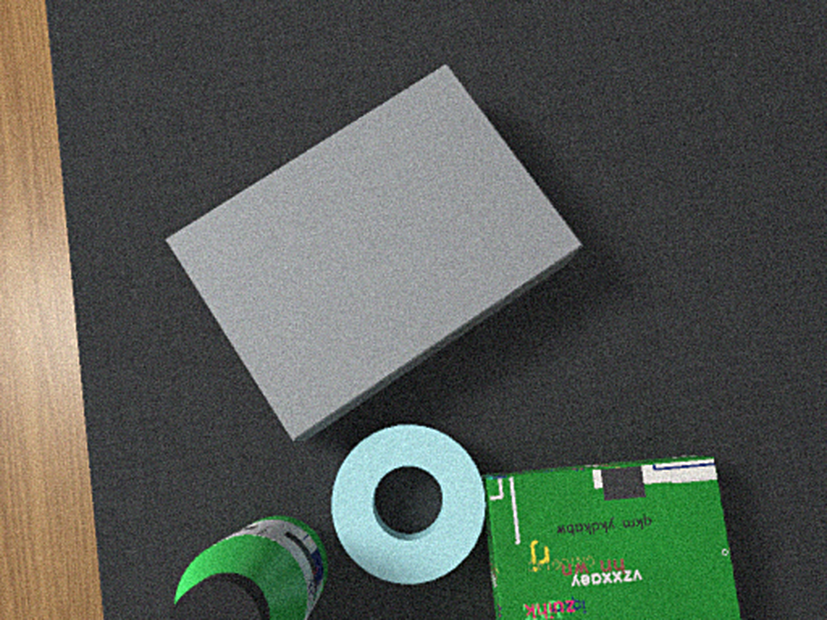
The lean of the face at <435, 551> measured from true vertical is 90 deg.
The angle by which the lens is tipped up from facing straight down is 11 deg.
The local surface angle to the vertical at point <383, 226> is 90 deg.
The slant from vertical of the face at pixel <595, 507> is 90 deg.
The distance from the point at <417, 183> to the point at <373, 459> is 12.6 centimeters.
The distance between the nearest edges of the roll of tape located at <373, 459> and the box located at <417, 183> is 1.6 centimeters.
